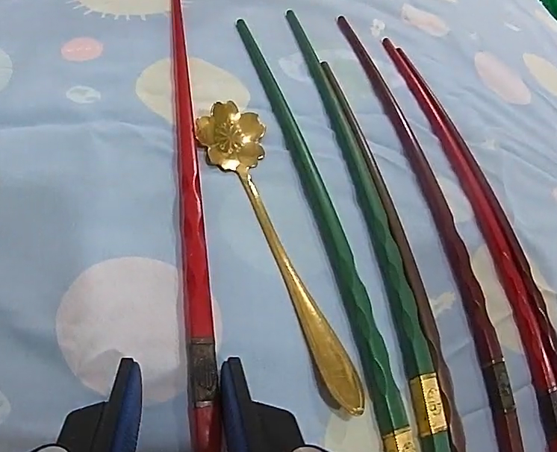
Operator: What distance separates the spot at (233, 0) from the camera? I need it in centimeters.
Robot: I'd estimate 24.0 cm.
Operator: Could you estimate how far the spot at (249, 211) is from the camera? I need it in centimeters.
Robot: Estimated at 16.1 cm.
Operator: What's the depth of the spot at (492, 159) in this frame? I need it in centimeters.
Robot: 22.1 cm from the camera.
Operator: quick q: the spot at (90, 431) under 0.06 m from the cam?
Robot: No
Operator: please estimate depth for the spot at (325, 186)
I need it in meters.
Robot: It's 0.177 m away.
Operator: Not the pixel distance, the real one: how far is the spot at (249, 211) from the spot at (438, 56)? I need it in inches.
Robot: 7.3 in or so.
